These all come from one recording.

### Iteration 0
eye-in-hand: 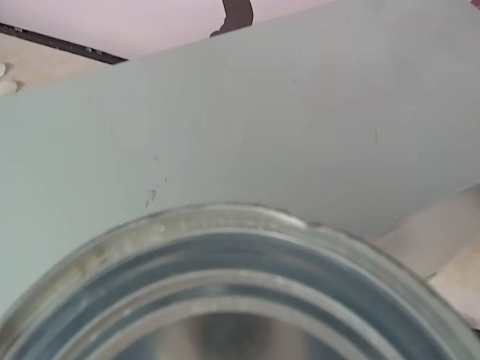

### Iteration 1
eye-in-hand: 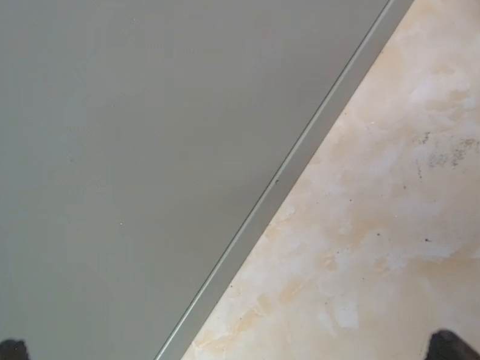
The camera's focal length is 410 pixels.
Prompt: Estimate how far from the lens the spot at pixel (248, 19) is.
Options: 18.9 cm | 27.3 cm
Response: 18.9 cm

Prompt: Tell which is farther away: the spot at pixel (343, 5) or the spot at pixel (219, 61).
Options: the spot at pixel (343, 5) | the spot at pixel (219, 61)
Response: the spot at pixel (343, 5)

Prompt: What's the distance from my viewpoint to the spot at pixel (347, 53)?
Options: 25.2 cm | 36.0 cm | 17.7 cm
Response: 25.2 cm

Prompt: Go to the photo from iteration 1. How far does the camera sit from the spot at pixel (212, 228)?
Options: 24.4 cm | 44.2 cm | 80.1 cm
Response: 24.4 cm

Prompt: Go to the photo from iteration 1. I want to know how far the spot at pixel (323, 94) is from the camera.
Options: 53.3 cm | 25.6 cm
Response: 25.6 cm

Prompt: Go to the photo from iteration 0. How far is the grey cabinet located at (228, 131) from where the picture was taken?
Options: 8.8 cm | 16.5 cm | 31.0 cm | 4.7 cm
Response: 31.0 cm

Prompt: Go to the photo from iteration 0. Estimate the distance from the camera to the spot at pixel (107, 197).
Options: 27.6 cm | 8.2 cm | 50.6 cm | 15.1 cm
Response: 27.6 cm

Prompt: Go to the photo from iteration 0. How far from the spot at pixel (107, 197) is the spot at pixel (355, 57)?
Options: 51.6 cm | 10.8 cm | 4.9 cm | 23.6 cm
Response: 23.6 cm

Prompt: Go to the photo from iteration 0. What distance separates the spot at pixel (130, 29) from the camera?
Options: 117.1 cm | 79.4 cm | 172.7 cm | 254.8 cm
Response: 79.4 cm

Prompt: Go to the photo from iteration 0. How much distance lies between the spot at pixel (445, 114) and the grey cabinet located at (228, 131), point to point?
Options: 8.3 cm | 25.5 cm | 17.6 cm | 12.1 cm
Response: 17.6 cm

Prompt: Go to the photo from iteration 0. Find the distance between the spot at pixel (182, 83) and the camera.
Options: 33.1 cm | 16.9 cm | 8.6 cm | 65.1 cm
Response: 33.1 cm

